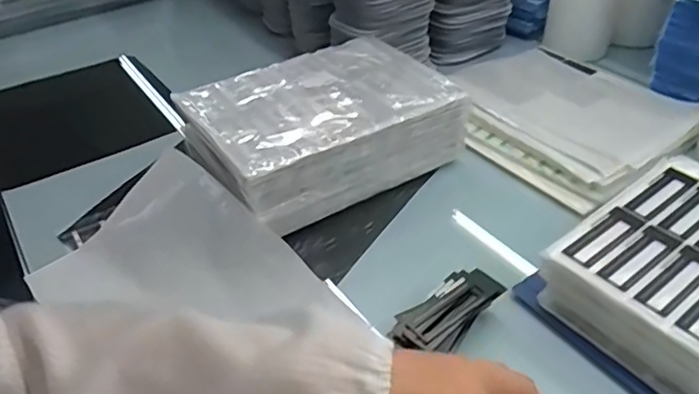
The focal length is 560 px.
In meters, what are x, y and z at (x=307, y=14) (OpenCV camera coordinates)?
(-0.065, -0.279, 0.863)

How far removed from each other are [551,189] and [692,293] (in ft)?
0.67

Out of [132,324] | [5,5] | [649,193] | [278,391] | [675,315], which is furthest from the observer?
[5,5]

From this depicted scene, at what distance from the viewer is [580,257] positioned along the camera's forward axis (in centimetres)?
46.5

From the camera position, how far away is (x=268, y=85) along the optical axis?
2.031ft

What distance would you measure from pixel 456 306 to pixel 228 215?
221 millimetres

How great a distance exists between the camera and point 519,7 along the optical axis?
2.875 feet

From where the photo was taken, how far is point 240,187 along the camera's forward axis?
0.51 meters

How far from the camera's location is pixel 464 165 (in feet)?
2.13

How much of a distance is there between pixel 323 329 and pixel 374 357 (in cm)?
3.0

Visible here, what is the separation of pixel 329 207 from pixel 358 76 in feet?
0.54

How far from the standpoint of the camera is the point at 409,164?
2.000 ft

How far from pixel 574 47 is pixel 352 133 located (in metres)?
0.46

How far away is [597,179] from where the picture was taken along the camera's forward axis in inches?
23.14

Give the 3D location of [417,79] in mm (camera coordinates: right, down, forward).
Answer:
(79, -136, 652)

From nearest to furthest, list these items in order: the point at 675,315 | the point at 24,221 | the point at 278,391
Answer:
1. the point at 278,391
2. the point at 675,315
3. the point at 24,221

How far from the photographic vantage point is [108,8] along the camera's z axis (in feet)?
3.49

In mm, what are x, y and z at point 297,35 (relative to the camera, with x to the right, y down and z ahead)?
(-82, -258, 902)

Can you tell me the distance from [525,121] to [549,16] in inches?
10.95

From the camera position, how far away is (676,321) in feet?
1.36

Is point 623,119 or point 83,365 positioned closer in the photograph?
point 83,365

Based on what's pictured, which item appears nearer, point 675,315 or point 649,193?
point 675,315

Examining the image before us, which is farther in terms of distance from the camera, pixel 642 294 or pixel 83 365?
pixel 642 294
